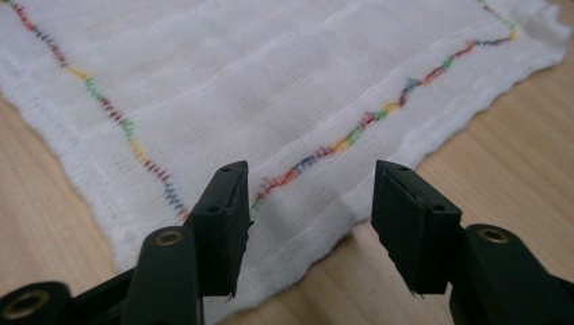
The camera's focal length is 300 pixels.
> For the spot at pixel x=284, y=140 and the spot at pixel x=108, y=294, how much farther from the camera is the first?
7.3 centimetres
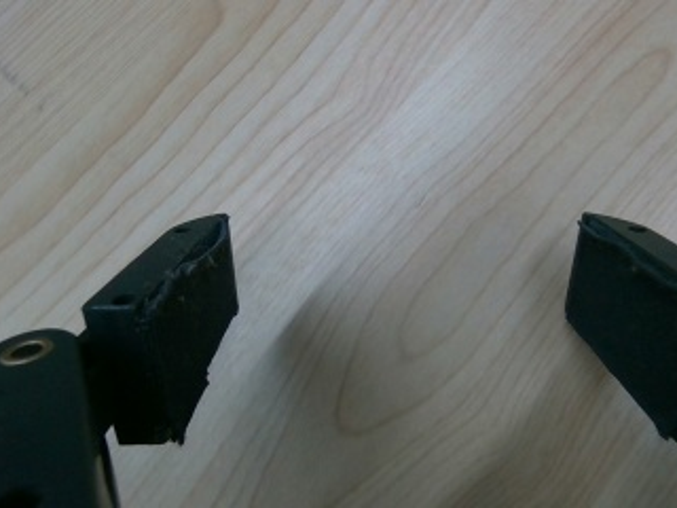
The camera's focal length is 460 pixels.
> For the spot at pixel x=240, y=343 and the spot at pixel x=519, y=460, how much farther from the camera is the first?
2.4 centimetres
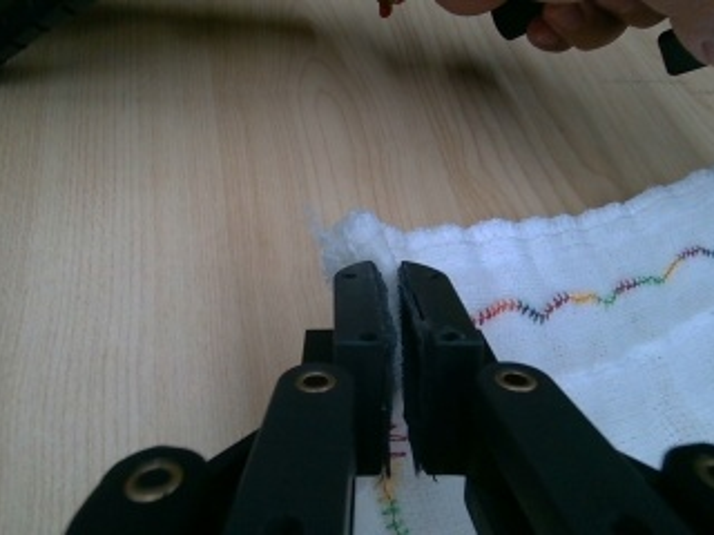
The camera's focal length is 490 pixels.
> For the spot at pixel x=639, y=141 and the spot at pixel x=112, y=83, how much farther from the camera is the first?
5.8 centimetres
